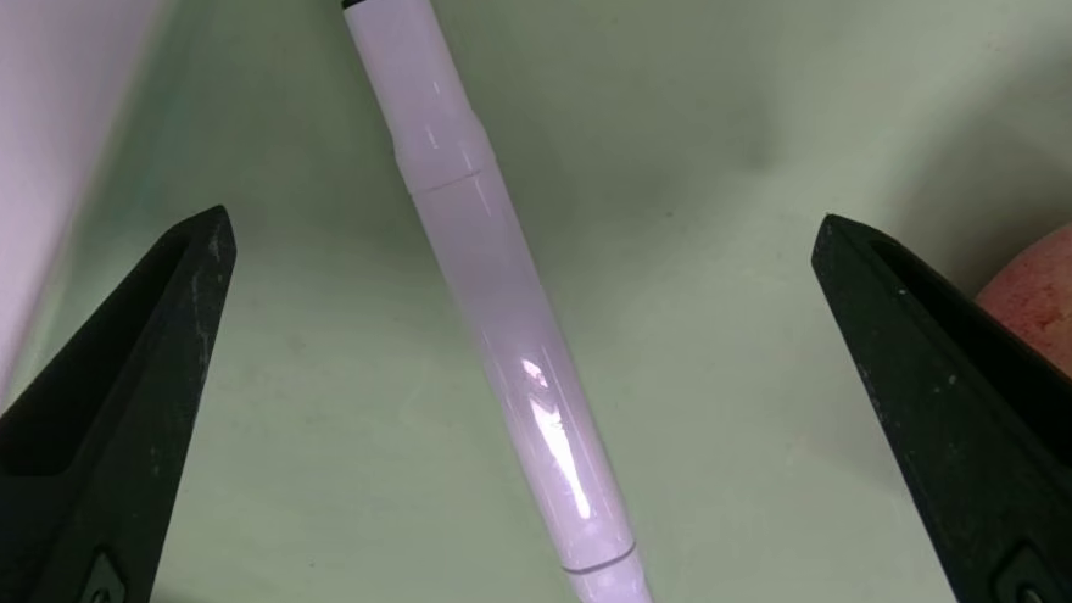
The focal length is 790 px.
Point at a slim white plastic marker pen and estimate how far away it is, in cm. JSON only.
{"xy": [437, 132], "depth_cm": 13.1}
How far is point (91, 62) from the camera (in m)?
0.136
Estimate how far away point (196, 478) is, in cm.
15.7
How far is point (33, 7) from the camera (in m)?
0.132
